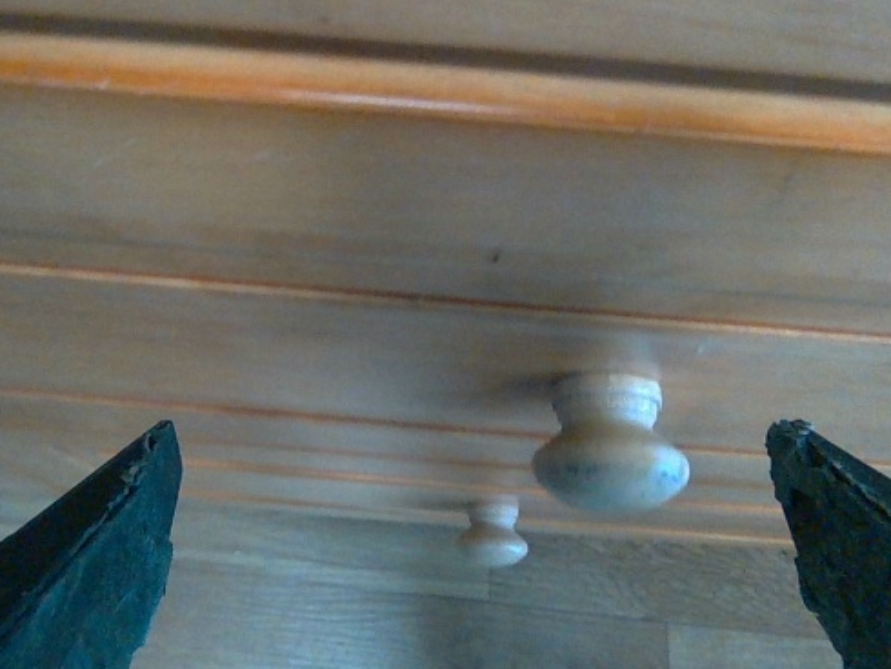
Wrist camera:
the round knob near (608, 464) aperture needed: 19 mm
